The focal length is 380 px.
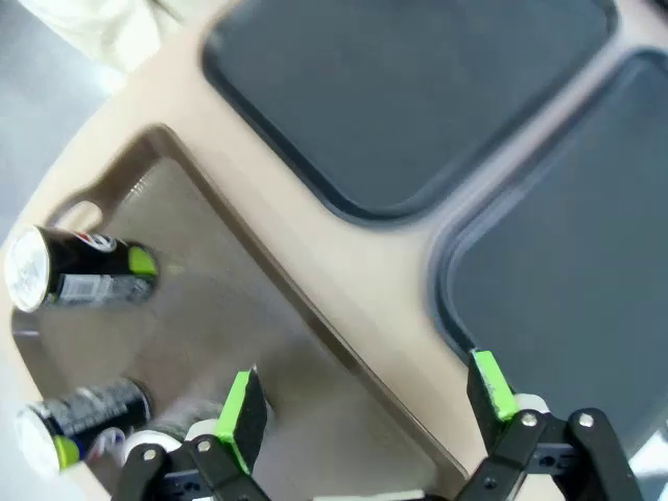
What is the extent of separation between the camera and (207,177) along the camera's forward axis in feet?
0.900

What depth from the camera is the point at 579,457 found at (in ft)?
0.245

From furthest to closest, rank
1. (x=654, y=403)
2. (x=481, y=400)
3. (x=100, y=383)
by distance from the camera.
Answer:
(x=100, y=383) > (x=654, y=403) > (x=481, y=400)

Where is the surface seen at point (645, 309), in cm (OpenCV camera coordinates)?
(24.3, 3.2, 23.1)

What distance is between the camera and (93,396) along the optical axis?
226 mm

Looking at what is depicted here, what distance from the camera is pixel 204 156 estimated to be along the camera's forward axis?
0.280 metres

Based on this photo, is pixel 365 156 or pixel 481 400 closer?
pixel 481 400

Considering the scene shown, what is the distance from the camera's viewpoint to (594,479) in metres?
0.065

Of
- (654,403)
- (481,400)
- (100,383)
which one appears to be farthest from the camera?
(100,383)

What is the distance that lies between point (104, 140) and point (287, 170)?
0.194m

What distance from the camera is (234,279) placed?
272 millimetres

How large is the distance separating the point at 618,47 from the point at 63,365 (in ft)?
2.016

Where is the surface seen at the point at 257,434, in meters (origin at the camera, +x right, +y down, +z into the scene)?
(-0.029, 0.056, 0.118)

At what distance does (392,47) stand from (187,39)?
0.191 m

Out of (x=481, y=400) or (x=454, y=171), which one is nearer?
(x=481, y=400)

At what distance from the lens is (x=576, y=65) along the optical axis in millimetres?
238

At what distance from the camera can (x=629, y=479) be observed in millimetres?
57

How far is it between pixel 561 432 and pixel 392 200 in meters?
0.199

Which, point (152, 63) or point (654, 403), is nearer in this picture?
point (654, 403)

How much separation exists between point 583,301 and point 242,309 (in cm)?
25.5

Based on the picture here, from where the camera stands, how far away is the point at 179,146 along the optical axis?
272 millimetres

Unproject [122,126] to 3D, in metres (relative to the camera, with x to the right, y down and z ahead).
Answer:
(-0.203, -0.133, 0.293)

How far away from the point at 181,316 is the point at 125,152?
14.5 centimetres
